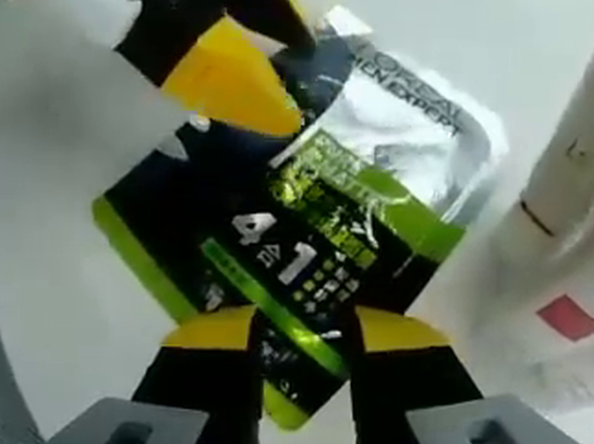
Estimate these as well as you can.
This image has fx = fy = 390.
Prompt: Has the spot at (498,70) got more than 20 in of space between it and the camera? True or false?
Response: False.

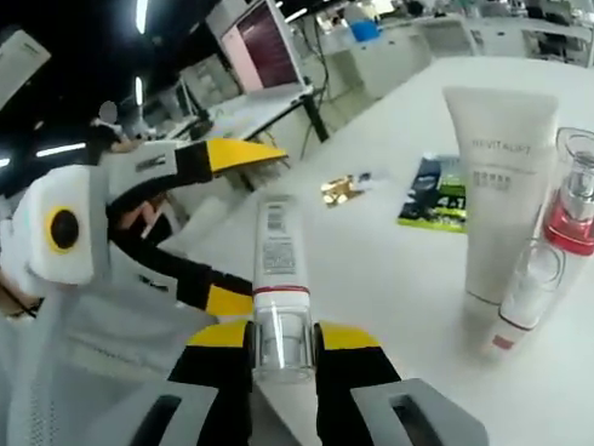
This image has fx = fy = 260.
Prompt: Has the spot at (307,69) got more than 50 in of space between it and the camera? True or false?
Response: True.

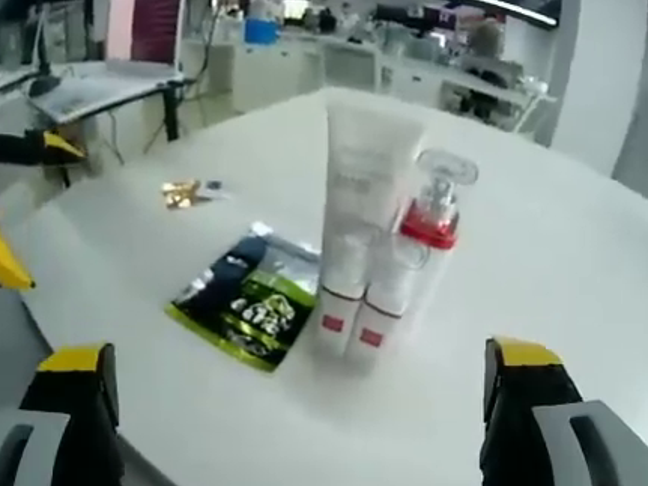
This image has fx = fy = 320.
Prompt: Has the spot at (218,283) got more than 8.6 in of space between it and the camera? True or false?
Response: True.

